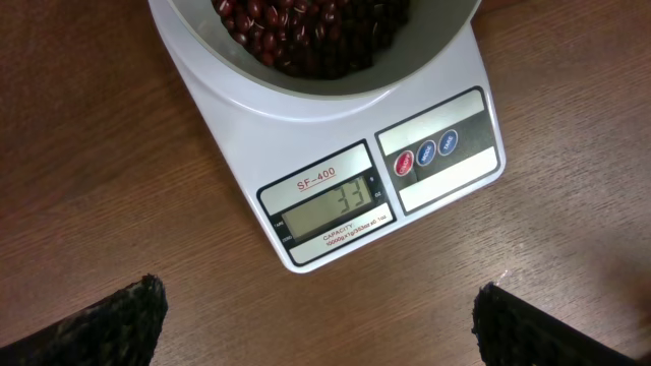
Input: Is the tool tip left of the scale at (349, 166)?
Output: yes
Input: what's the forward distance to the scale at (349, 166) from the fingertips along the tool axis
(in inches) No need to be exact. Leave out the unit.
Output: 4
